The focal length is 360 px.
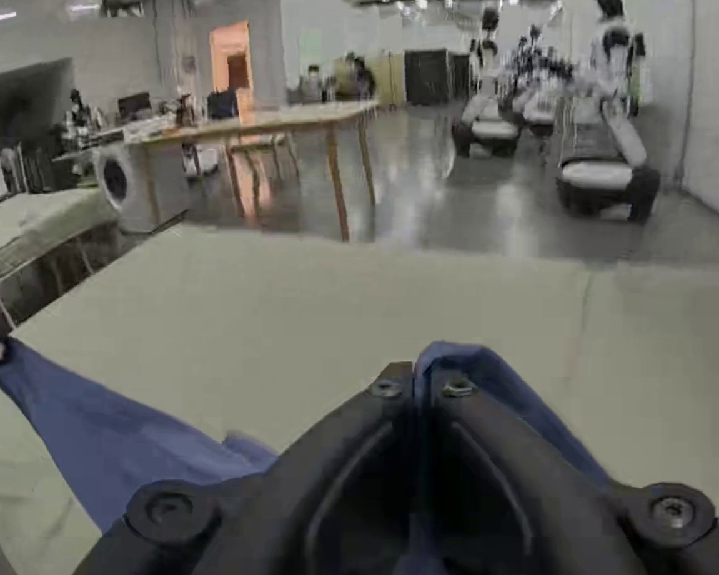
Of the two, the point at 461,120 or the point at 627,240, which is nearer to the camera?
the point at 627,240

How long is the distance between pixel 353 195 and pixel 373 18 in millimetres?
6055

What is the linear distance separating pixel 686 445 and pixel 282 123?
1975 millimetres

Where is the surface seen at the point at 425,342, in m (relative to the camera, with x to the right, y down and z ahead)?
(0.127, 0.111, 0.695)

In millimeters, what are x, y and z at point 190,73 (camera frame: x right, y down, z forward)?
(-3952, -4417, 6352)

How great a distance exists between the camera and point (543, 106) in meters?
3.86

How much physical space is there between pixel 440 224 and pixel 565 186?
894mm

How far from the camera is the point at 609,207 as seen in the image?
6.058 feet

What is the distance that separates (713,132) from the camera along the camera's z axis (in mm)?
1521

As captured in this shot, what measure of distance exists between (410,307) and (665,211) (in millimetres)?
2428

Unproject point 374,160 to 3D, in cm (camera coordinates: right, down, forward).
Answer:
(14.6, -142.0, 379.9)

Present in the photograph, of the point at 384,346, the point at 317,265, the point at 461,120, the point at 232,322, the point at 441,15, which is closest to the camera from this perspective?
the point at 384,346

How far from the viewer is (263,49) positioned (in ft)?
19.38

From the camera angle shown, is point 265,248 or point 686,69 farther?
point 686,69

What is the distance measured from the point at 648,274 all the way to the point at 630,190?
4.823 feet

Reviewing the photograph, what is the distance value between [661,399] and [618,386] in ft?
0.28

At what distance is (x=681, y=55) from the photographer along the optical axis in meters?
1.62

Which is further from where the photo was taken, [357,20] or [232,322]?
[357,20]

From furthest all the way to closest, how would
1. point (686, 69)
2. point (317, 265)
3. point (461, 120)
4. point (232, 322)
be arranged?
point (461, 120) → point (686, 69) → point (317, 265) → point (232, 322)

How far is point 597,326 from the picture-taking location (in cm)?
62.7

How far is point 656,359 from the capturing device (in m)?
0.51

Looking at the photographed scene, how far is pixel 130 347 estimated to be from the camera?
2.494 ft

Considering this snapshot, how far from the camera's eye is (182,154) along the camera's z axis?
2.69 meters
